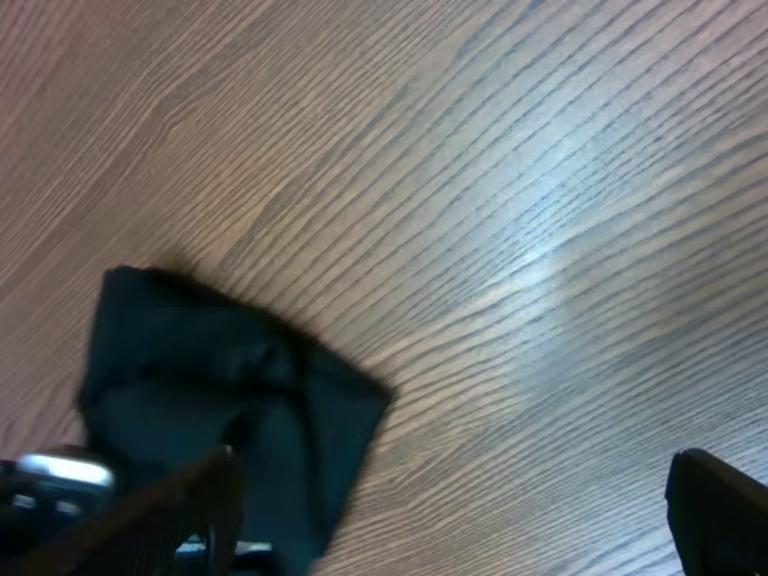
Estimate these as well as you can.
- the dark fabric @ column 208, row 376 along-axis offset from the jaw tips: 0.216 metres
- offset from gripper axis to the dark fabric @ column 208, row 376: 0.166 metres left, 0.127 metres down
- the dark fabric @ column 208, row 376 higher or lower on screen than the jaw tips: higher
